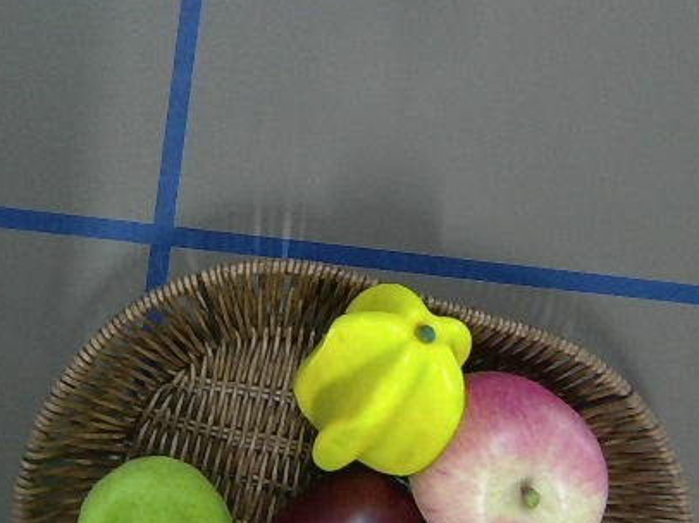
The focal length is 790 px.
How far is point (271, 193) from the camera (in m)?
0.397
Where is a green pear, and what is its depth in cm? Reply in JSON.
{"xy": [154, 516], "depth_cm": 31.9}
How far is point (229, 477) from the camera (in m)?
0.379
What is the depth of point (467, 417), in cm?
33.2
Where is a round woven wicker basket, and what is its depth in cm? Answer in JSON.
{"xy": [185, 379], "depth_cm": 38.1}
